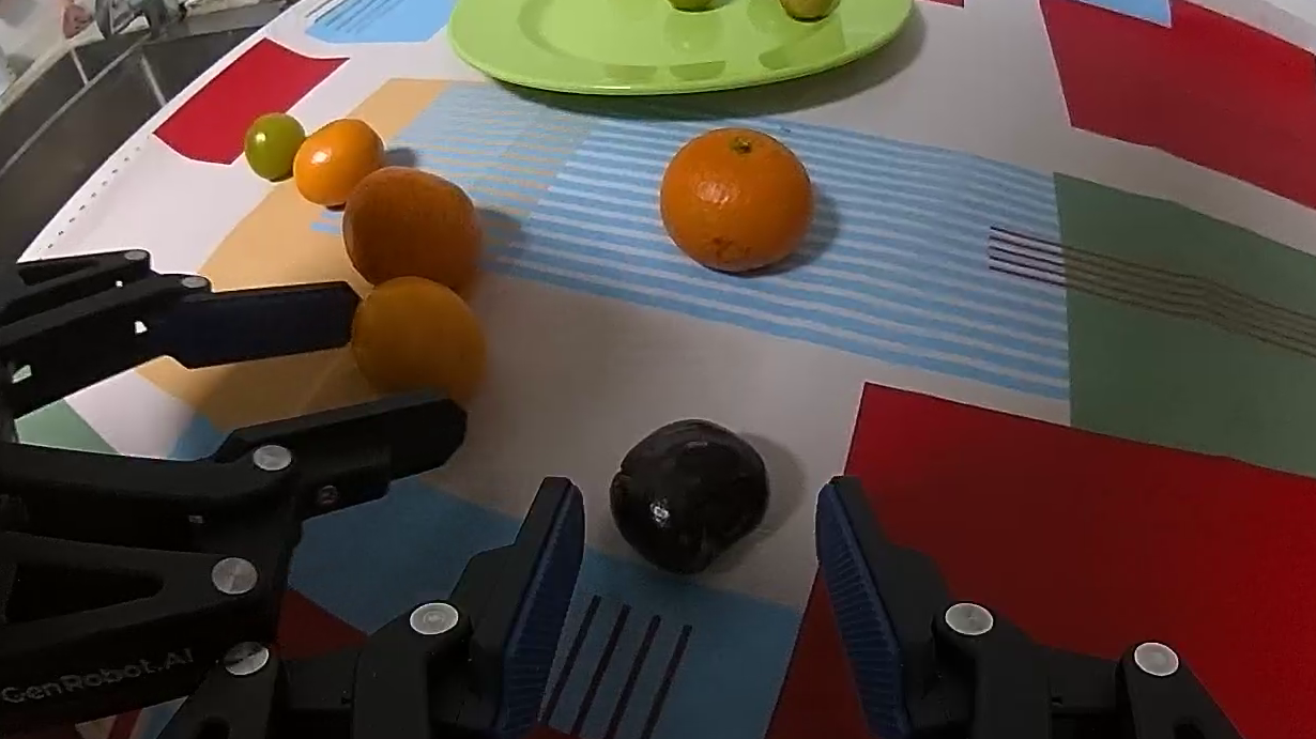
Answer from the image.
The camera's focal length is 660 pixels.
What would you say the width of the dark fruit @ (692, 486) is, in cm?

3.0 cm

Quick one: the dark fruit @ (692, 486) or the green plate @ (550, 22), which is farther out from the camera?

the green plate

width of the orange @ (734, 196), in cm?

4.1 cm

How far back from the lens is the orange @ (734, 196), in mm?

166 mm

